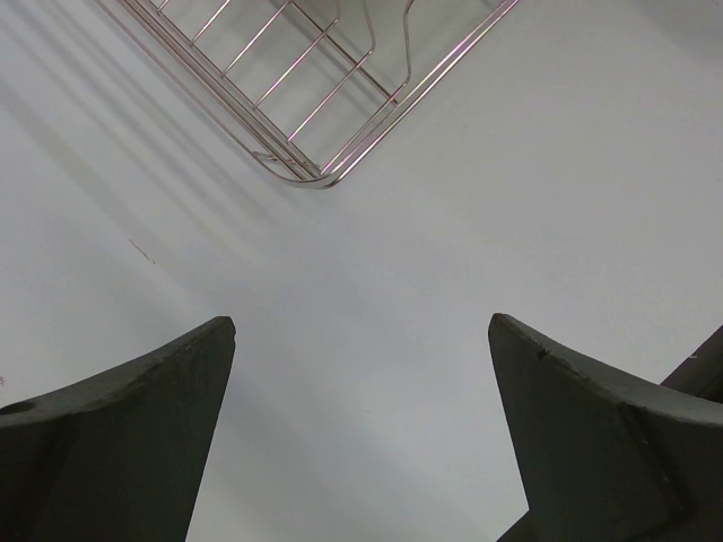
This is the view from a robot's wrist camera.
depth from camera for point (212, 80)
29.8 cm.
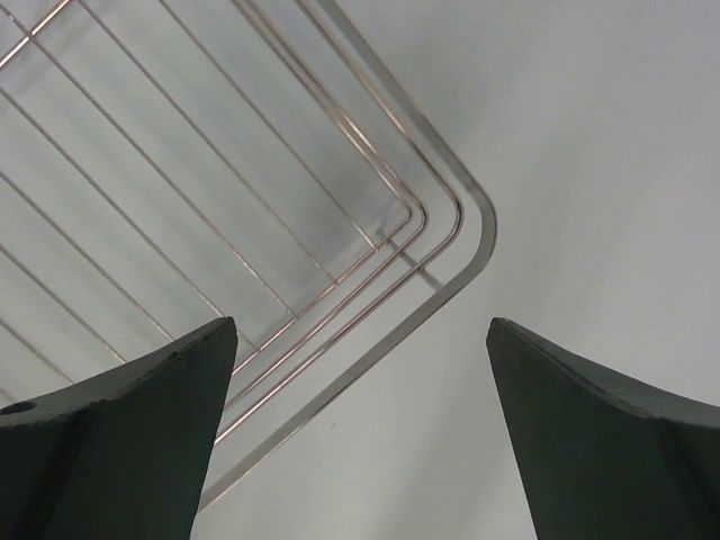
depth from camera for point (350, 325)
27.9 cm.
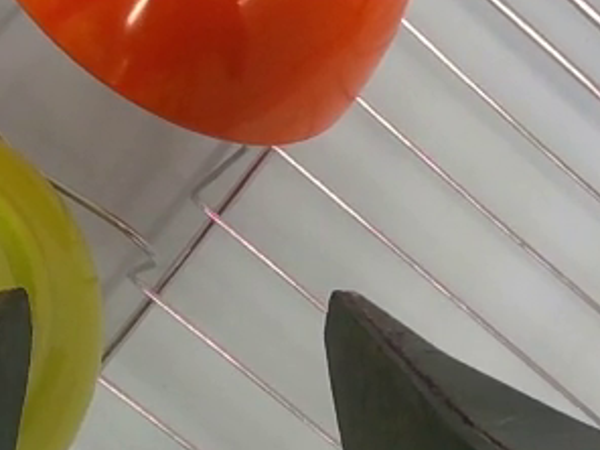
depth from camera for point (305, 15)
16.7 cm.
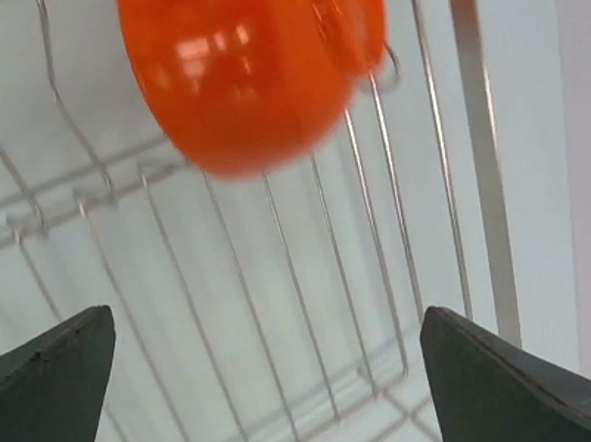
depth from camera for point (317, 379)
38.4 cm.
